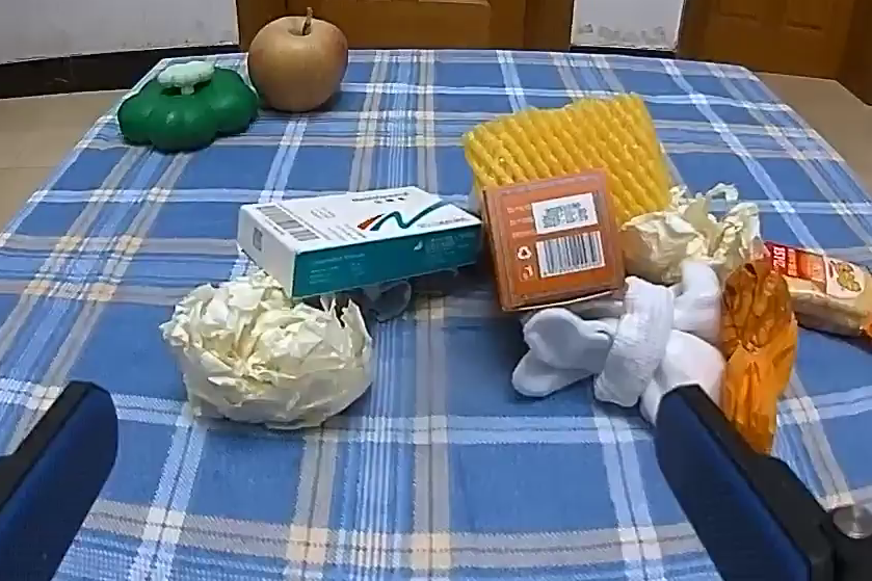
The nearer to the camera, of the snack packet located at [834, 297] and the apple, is the snack packet.
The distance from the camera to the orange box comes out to 8.3 inches.
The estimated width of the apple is 2.7 inches.
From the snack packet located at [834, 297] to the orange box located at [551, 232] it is 5.9 inches.
